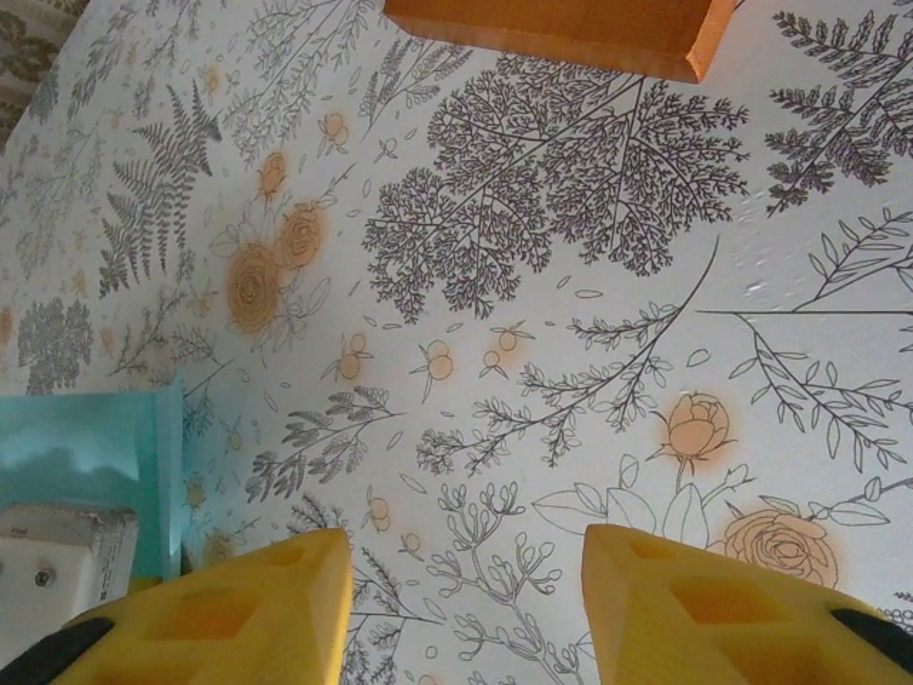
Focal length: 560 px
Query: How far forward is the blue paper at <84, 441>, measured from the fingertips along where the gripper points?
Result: Around 175 mm to go.
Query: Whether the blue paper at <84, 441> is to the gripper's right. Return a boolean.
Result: false
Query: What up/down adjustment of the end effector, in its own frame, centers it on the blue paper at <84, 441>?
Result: The gripper should go 100 mm down.
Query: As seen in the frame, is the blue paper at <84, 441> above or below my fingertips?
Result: The blue paper at <84, 441> appears above the fingertips in the frame.
